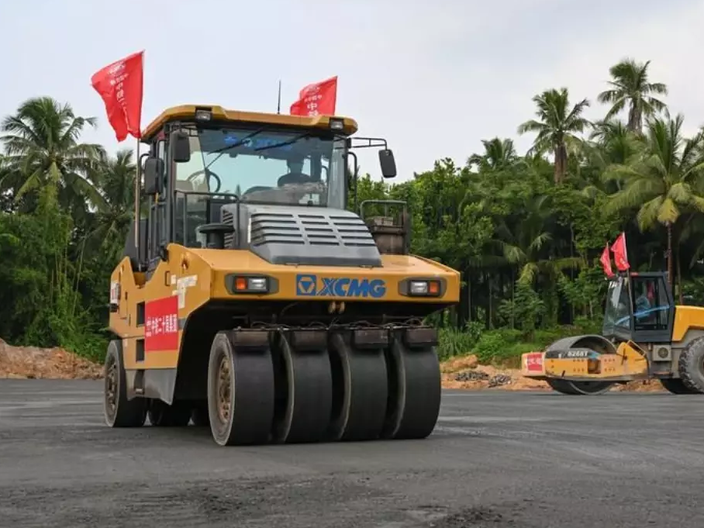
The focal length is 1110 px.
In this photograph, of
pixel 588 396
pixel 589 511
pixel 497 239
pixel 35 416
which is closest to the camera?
pixel 589 511

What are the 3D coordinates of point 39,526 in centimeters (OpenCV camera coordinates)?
(-151, 127, 542)

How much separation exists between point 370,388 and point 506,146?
5335 cm

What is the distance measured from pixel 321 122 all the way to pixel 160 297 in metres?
2.28

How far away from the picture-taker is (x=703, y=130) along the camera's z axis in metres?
48.5

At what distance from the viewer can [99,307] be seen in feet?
171

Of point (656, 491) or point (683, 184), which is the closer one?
point (656, 491)

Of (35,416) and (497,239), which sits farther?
(497,239)

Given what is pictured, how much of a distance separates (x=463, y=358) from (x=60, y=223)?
745 inches

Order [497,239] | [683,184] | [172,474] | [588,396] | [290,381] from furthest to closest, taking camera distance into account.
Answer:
1. [497,239]
2. [683,184]
3. [588,396]
4. [290,381]
5. [172,474]

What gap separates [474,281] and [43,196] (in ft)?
71.6

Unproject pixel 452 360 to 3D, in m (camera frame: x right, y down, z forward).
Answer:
(3.96, 3.79, 43.93)

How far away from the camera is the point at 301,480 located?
694cm

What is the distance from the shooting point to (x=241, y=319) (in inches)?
378

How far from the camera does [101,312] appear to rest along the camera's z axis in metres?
52.3

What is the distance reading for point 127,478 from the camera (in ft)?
23.8

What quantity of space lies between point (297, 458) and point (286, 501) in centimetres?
220

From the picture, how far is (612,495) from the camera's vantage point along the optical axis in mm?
6236

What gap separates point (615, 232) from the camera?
162 feet

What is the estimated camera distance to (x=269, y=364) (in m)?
9.27

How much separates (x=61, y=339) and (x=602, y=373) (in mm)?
30419

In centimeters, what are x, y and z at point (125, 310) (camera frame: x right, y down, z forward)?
(-252, 52, 1242)
